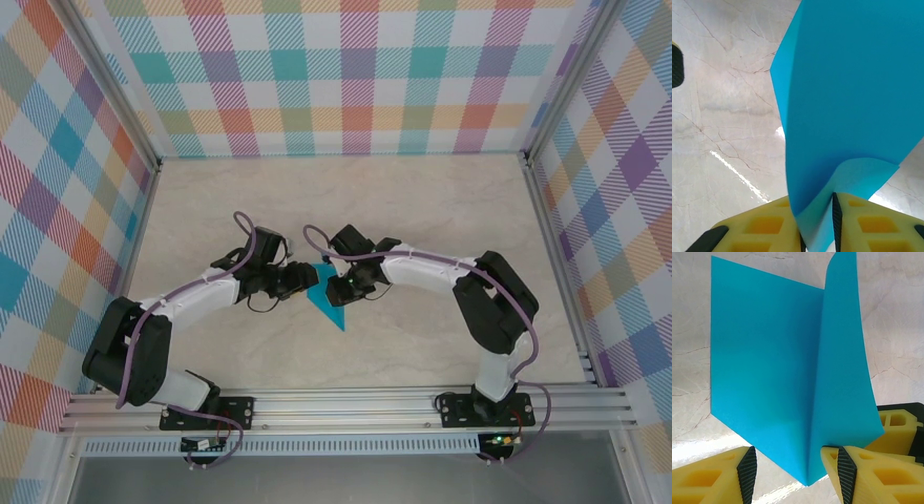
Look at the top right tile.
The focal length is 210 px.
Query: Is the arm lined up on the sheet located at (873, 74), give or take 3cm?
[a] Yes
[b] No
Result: b
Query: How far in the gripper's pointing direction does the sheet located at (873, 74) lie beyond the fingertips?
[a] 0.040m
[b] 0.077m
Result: a
